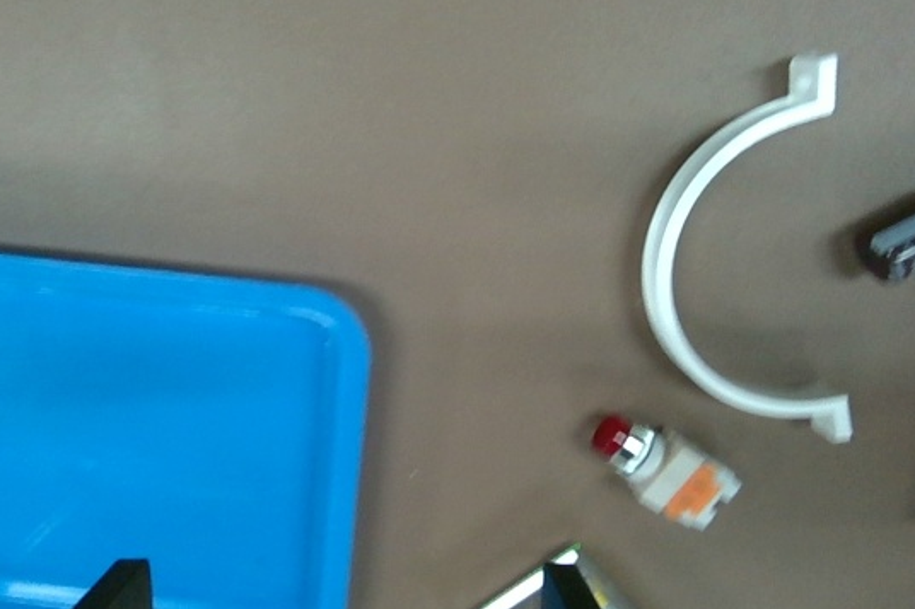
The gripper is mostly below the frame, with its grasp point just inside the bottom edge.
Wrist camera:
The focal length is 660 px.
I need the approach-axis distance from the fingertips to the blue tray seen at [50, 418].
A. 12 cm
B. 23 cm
B. 23 cm
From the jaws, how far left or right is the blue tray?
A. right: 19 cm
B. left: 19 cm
B. left: 19 cm
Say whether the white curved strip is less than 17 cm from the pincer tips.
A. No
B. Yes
A. No
